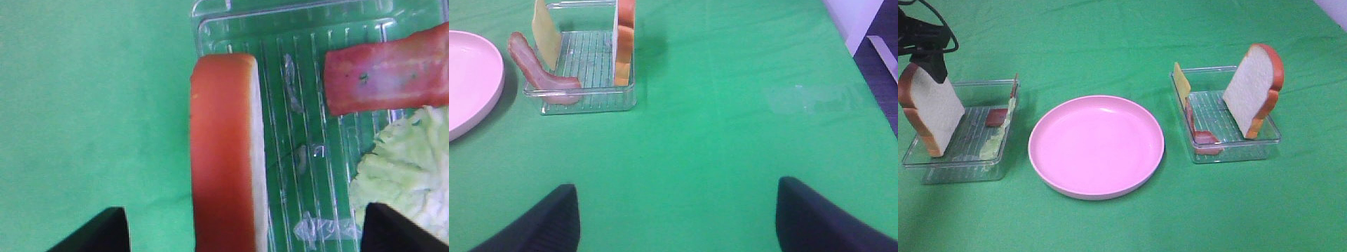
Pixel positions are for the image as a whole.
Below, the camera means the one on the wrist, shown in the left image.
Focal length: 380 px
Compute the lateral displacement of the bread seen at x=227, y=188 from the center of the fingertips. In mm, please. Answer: 5 millimeters to the left.
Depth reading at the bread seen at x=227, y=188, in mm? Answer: 111 millimeters.
